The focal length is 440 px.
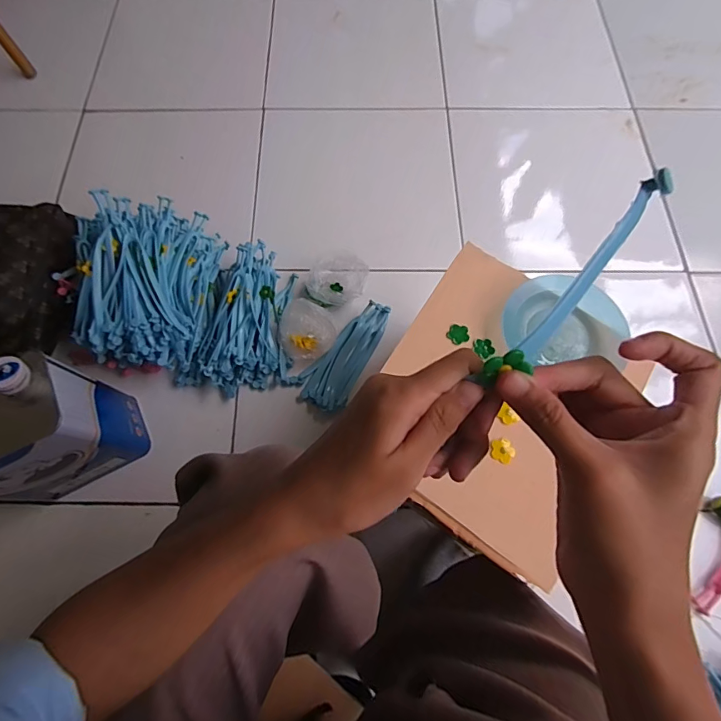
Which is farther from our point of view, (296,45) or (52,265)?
(296,45)

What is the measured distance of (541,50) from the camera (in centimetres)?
97.0

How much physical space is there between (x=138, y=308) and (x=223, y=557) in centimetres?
48.0

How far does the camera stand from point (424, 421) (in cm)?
21.2

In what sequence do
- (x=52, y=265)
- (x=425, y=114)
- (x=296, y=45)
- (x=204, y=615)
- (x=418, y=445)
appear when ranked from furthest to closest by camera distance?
(x=296, y=45)
(x=425, y=114)
(x=52, y=265)
(x=204, y=615)
(x=418, y=445)

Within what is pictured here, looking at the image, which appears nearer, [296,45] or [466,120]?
[466,120]

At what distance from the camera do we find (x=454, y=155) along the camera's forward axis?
2.891 ft

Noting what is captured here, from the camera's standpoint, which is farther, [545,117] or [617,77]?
[617,77]

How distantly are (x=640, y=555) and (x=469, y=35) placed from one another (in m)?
1.17

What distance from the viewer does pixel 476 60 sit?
0.98 m

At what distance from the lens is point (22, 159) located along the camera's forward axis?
871mm

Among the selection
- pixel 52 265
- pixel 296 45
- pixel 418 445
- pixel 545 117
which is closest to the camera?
pixel 418 445

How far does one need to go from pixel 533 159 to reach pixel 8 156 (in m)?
1.08

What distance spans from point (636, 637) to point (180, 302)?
64.1 centimetres

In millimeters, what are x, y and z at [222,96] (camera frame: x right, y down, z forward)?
(-386, -732, 1126)

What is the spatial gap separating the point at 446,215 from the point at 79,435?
70.6 centimetres

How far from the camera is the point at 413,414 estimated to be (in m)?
0.21

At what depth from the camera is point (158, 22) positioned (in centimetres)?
97.2

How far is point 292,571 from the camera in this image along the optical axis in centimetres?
28.5

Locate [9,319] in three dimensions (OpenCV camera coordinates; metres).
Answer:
(-0.510, -0.062, 0.599)

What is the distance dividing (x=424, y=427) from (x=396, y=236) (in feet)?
2.26

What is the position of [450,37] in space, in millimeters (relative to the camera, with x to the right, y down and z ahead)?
(207, -763, 982)

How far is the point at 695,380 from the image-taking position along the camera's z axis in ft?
0.65
